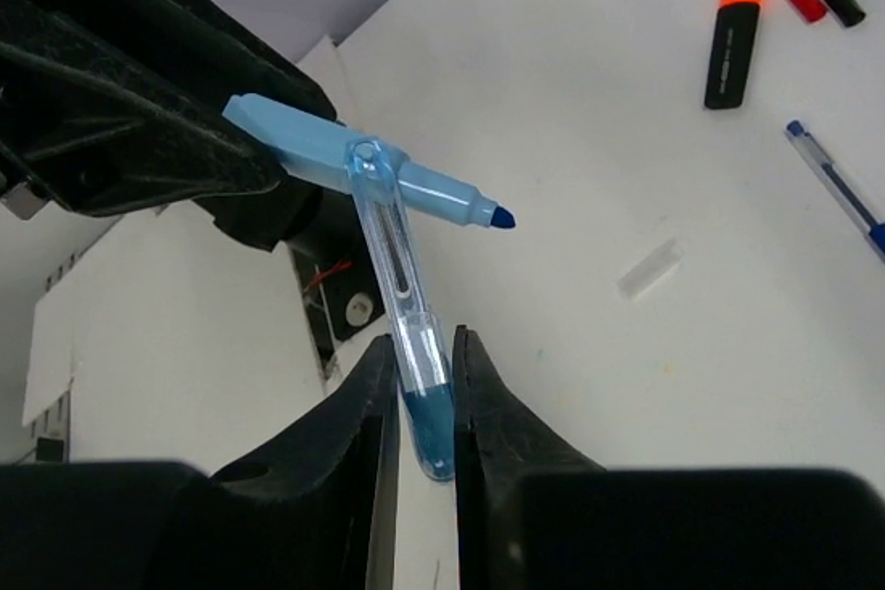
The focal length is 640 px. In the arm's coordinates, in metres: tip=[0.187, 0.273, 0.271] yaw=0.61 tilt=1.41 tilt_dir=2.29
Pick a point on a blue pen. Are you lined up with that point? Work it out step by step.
Blue pen: pixel (879, 233)
Where the gripper would land, going straight down: (433, 345)
Error right in the image ≈ 0.117 m
Error up in the image ≈ 0.116 m
Image right, in the arm's axes = (cos(yaw), sin(yaw)) = (cos(0.61), sin(0.61)) = (0.820, 0.573)
Image up, in the arm's axes = (-sin(yaw), cos(yaw)) = (-0.573, 0.820)
Move = error right × image right + error up × image up = 0.117 × (0.820, 0.573) + 0.116 × (-0.573, 0.820) = (0.029, 0.162) m
Goal = tip + move = (0.187, 0.273) + (0.029, 0.162) = (0.216, 0.435) m
Distance to move = √(0.029² + 0.162²) = 0.165 m
Lined up (within 0.02 m)? 0.165 ≥ 0.02, so no
